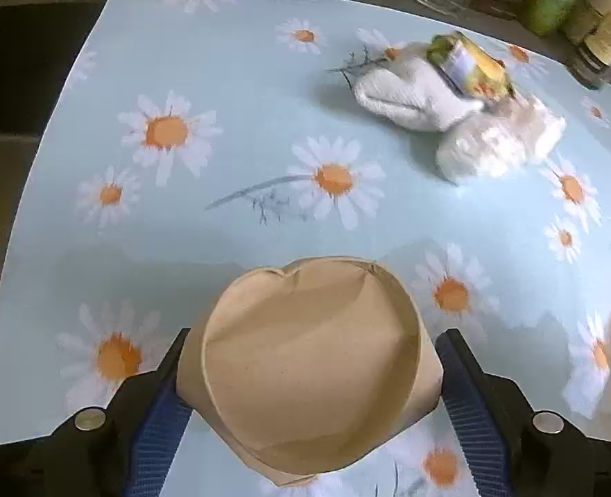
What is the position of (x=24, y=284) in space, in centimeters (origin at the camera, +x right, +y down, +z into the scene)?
(-15.0, 2.1, 19.3)

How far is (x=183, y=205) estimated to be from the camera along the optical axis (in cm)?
22.9

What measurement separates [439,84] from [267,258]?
14.7 cm

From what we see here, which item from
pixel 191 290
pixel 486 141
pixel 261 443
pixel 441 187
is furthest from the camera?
pixel 441 187

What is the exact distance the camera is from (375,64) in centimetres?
30.2

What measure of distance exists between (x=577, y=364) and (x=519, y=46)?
1.028 feet

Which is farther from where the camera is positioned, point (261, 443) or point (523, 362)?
point (523, 362)

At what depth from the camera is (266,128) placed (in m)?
0.259

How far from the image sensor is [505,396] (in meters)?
0.084

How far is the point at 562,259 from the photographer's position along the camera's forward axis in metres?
0.268

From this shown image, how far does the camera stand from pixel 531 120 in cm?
25.8

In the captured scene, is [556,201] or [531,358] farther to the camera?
[556,201]

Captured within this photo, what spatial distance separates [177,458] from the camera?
18.0 centimetres

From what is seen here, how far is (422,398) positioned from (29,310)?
197 mm

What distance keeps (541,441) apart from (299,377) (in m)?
0.051

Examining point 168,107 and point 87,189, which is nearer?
point 87,189

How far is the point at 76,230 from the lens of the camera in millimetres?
211

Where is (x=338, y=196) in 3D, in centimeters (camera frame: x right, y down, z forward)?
(1.9, -3.1, 25.1)

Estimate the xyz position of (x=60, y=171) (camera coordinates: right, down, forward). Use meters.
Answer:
(-0.145, -0.043, 0.220)

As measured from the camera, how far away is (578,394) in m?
0.231

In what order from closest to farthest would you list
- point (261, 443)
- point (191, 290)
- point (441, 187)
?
point (261, 443), point (191, 290), point (441, 187)

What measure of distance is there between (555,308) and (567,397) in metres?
0.061

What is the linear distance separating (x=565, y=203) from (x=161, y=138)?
0.296 metres
